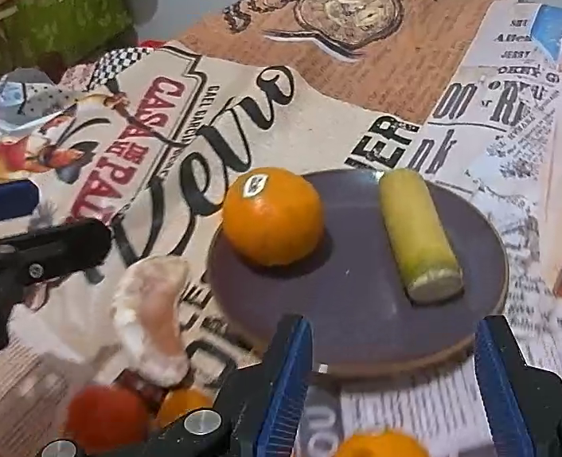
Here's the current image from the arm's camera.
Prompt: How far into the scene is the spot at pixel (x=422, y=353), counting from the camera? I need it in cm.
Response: around 24.9 centimetres

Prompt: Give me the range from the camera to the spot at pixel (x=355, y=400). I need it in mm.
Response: around 257 millimetres

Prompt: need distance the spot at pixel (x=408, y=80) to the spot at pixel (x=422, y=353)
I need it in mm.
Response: around 317 millimetres

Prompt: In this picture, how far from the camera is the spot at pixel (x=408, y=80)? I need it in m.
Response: around 0.473 metres

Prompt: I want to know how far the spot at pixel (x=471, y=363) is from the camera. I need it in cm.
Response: around 25.8 centimetres

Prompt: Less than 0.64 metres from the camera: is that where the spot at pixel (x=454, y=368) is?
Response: yes

